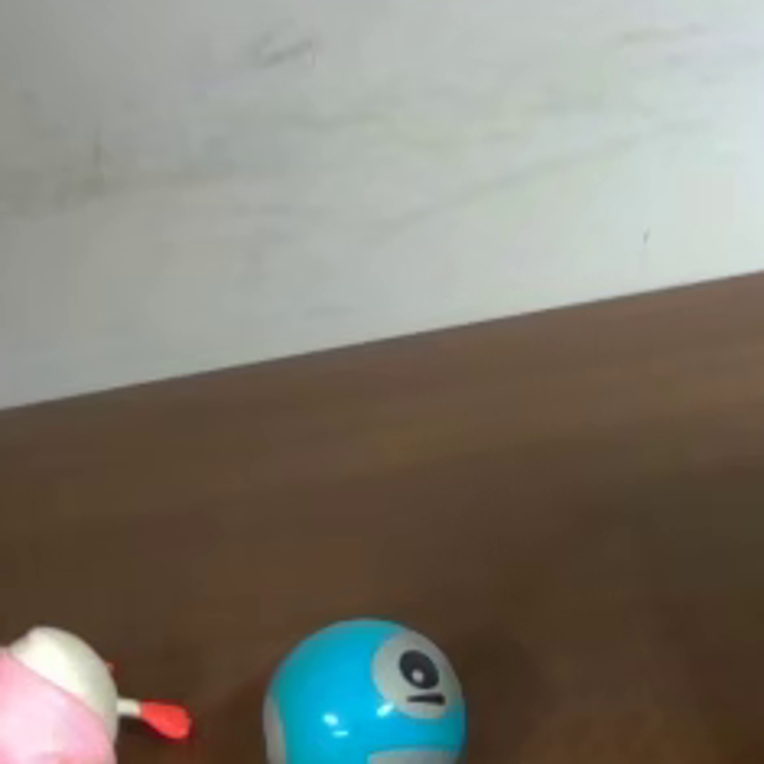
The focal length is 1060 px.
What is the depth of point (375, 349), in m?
0.62
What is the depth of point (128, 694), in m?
0.39
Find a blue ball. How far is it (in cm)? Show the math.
Position in the image: (362, 700)
Edge pixels: (264, 723), (463, 723)
Apparent size = 463 - 264 = 199 px
Actual size ~ 5.6 cm
Distance = focal length * actual size / apparent size = 1060 * 5.6 / 199 = 29.8 cm
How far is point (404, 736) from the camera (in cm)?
28.7
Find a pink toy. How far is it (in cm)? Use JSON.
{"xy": [21, 759], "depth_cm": 32.1}
